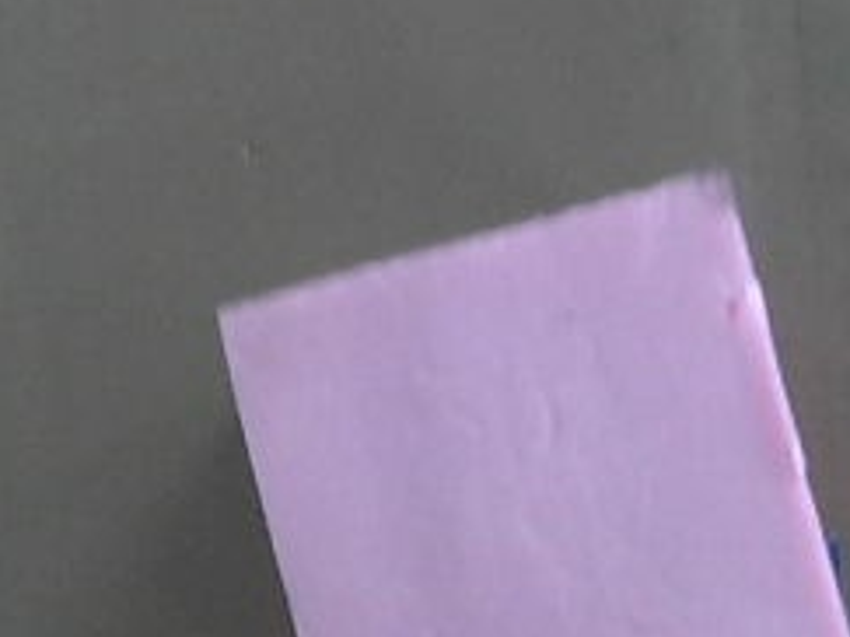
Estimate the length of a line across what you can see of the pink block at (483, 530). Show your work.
Actual size ≈ 6.1 cm
Edge pixels: (284, 584), (798, 447)
Size in pixels = √((798 − 284)² + (584 − 447)²) = 532 px
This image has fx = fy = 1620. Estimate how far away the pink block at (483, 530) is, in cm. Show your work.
Distance = focal length × actual size / size in pixels = 1620 × 6.1 / 532 = 18.6 cm
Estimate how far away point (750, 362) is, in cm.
18.7
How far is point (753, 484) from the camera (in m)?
0.186
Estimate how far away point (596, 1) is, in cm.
24.9
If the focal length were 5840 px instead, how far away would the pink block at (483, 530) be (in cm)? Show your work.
Distance = focal length × actual size / size in pixels = 5840 × 6.1 / 532 = 67.0 cm
